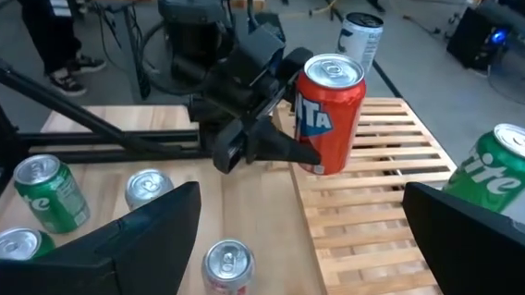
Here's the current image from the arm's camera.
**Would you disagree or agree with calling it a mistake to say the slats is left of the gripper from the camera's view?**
Agree

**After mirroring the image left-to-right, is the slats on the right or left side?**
Left

